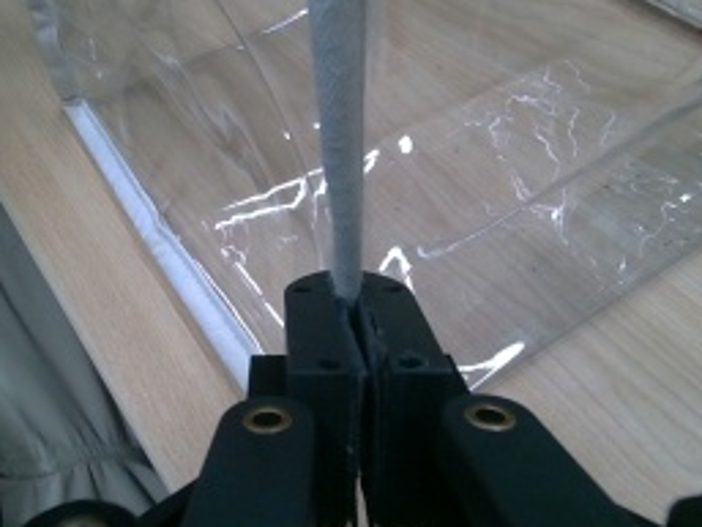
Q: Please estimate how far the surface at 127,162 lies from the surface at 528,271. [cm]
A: 15.7 cm.
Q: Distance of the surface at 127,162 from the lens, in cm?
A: 23.2 cm.
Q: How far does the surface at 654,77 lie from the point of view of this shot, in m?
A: 0.254 m.
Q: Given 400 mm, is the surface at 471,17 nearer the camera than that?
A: Yep.
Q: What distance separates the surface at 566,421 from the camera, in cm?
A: 16.8 cm.
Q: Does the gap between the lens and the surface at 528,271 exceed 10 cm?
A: Yep.
